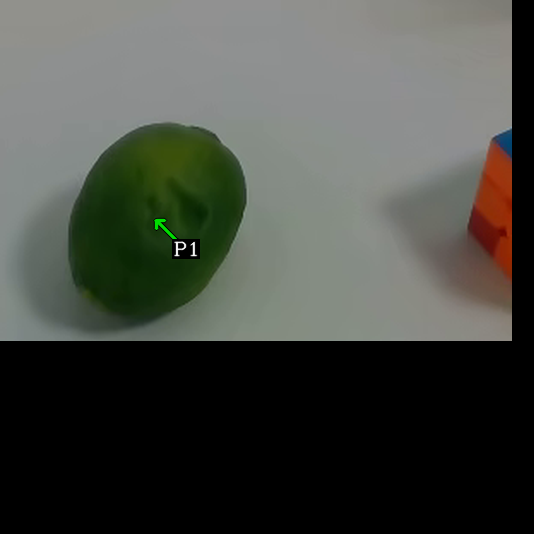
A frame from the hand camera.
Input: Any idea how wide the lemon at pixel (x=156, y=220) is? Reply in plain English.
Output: Just about 0.051 metres.
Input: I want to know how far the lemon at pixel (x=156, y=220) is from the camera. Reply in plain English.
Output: I'd say 0.318 metres.
